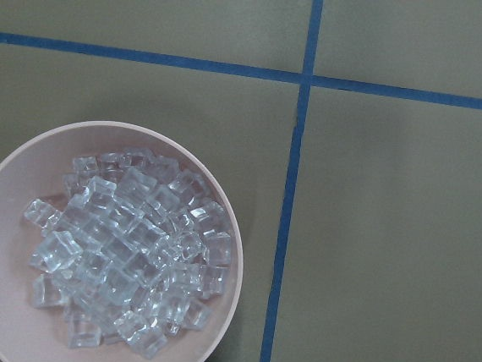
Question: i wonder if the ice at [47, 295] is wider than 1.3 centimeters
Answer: yes

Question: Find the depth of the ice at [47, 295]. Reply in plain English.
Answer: Close to 32.6 centimeters.

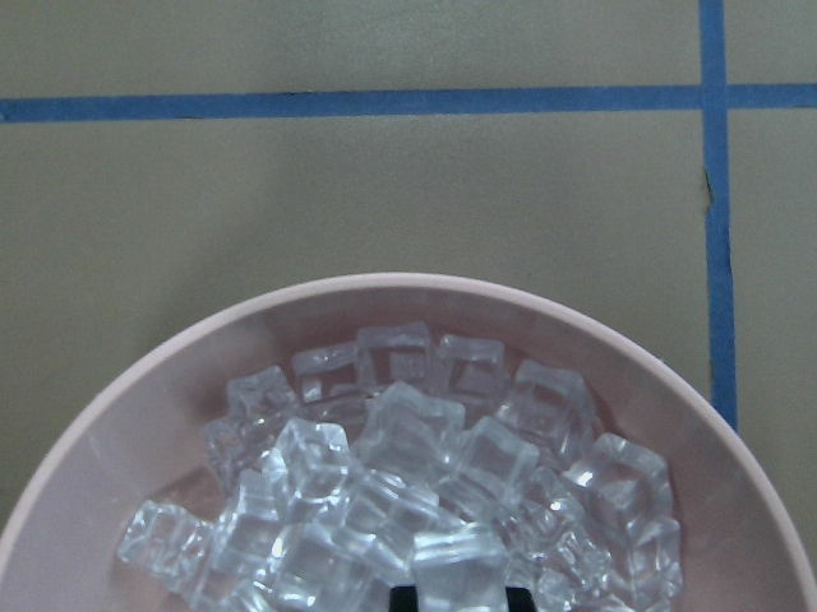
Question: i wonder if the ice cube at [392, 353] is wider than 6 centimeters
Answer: no

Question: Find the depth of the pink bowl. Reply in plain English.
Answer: Close to 16.4 centimeters.

